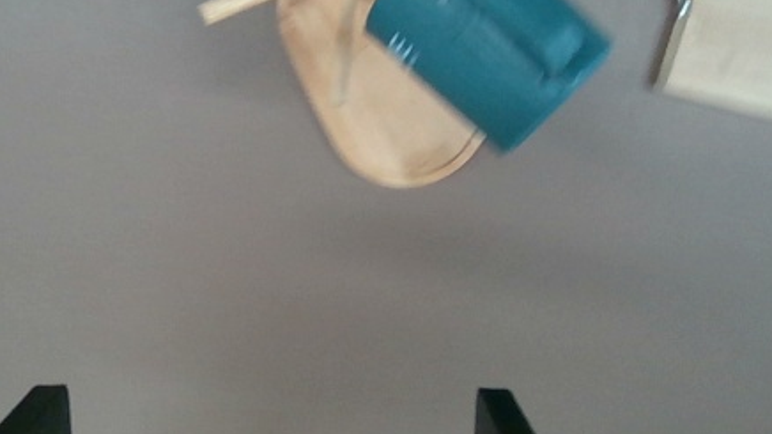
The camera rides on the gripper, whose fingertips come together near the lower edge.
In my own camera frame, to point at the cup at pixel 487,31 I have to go up.
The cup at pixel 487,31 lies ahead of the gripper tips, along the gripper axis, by 146 millimetres.
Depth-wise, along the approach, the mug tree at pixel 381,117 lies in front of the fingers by 405 millimetres.
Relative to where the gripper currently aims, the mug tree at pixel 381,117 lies 63 millimetres right and 68 millimetres up.
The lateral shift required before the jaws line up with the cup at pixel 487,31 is 85 millimetres right.
